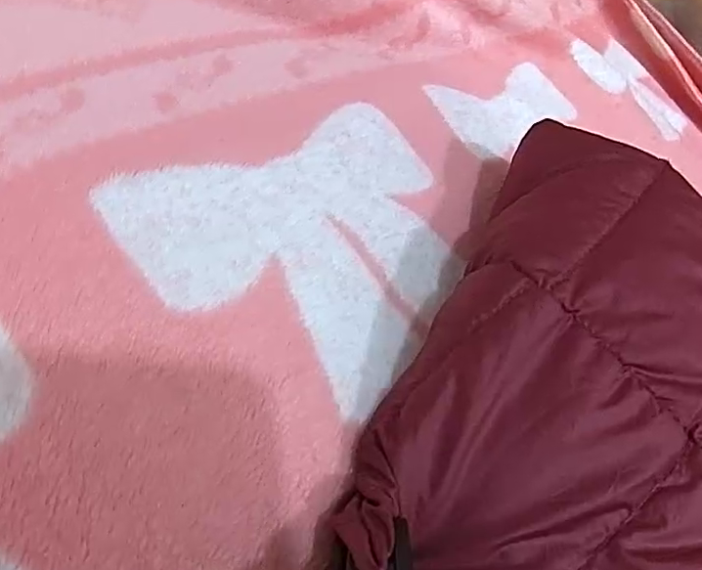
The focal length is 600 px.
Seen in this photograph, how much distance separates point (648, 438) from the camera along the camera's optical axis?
4.89 inches

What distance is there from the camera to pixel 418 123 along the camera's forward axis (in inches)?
8.26

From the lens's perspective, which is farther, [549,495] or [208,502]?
[549,495]

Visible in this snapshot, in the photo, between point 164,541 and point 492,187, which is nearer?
point 164,541

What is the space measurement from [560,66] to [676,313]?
21.1 centimetres

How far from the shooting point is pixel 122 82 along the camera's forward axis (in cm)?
15.4

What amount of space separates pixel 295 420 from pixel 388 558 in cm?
3.2

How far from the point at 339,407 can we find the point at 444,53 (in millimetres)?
195

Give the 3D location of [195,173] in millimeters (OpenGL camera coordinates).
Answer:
(-38, 28, -141)

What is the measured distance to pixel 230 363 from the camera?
114 millimetres

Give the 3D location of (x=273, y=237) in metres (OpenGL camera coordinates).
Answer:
(-0.018, 0.011, -0.141)

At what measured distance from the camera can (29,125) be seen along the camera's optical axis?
0.13 meters

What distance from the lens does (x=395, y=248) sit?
161 mm

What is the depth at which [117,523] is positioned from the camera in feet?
0.28

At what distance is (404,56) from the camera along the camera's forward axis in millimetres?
240

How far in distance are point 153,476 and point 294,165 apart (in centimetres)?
9.5

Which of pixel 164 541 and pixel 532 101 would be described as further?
pixel 532 101
